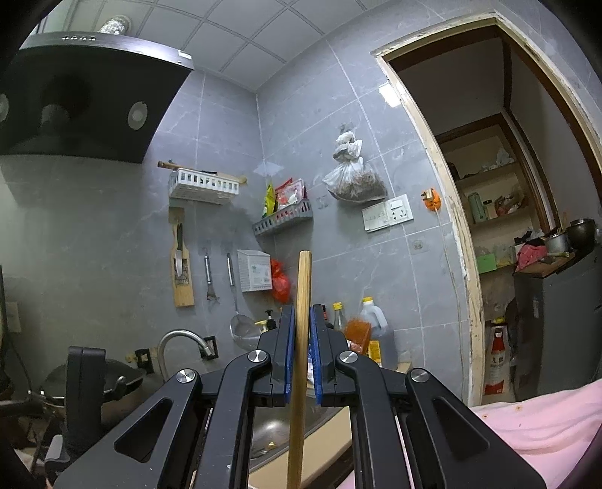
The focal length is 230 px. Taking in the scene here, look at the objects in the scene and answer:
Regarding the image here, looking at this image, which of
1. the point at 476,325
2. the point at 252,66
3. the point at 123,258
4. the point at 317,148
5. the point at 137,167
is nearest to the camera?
the point at 476,325

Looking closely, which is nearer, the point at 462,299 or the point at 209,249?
the point at 462,299

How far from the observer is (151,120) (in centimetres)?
49.2

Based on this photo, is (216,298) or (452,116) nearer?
(216,298)

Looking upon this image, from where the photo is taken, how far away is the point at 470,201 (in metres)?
1.497

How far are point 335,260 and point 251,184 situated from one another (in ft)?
1.769

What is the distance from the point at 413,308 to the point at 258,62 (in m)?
1.465

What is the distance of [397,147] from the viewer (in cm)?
68.9

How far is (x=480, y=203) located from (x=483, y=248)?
36.3cm

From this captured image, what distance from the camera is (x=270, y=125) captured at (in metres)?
1.128

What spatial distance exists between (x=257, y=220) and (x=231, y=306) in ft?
1.336

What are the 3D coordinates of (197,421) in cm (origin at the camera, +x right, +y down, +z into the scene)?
(-3.3, 5.6, 5.5)

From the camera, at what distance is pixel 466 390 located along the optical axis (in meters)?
0.494

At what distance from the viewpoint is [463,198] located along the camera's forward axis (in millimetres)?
1544

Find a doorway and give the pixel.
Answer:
(527,225)

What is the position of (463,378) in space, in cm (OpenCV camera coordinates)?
(52.3, 40.5, 51.0)

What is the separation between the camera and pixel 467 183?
1.507 meters

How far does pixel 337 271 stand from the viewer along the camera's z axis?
0.846 metres

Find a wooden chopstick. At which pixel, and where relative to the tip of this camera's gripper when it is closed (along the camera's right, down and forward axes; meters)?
(303, 285), offset (0.001, -0.018, -0.005)
